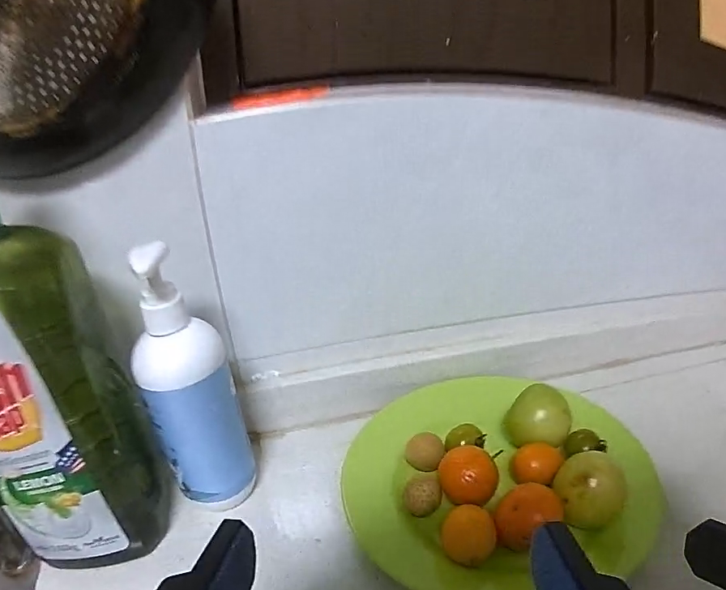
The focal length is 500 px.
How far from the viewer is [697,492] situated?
0.939ft

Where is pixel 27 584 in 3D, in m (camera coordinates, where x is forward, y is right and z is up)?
(0.262, -0.259, -0.197)

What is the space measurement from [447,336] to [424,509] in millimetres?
160

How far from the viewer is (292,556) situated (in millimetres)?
279

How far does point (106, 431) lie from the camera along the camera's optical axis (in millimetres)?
250

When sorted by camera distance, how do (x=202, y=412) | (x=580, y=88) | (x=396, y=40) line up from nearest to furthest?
(x=202, y=412)
(x=396, y=40)
(x=580, y=88)

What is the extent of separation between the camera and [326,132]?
0.324 metres

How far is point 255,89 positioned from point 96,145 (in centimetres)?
13.5

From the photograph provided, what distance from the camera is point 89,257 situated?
0.316 meters

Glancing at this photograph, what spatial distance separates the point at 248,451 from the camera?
0.320m

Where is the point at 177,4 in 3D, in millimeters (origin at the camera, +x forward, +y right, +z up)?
(240, -107, 174)

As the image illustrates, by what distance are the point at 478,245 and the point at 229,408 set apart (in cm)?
22.2

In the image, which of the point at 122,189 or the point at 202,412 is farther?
the point at 122,189

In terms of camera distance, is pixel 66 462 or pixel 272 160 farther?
pixel 272 160

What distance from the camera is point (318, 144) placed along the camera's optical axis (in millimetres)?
326

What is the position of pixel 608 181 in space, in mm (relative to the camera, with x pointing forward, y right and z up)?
(381, 203, 105)

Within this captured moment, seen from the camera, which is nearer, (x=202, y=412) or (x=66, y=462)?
(x=66, y=462)

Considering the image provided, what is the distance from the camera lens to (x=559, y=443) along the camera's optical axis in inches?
12.59

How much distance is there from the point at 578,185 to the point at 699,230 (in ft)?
0.553

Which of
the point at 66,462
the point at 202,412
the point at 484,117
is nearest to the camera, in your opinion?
the point at 66,462

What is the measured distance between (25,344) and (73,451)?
0.068 m

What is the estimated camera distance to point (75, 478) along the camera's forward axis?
23.6cm

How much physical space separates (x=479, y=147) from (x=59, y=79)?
282 millimetres
